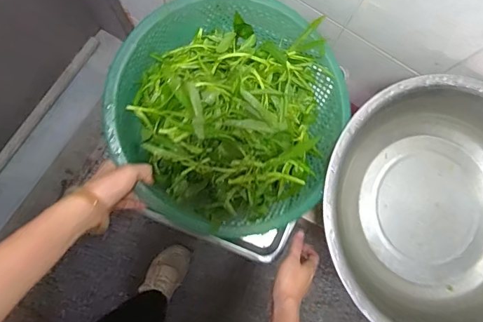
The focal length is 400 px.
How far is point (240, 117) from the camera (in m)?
0.532
